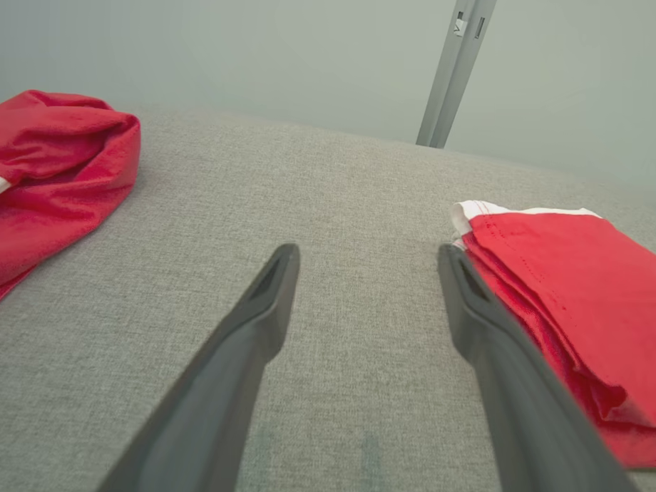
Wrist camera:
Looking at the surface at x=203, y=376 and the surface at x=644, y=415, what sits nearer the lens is the surface at x=203, y=376.
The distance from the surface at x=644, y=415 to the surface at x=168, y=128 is 41.2 centimeters.
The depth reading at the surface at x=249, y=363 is 7.5 centimeters.
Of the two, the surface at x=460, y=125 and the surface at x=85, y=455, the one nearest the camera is the surface at x=85, y=455.
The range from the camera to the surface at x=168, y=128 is 35.2 centimeters.
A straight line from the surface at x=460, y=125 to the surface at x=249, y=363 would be 76.0 centimeters long.
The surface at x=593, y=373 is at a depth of 13.9 centimeters.
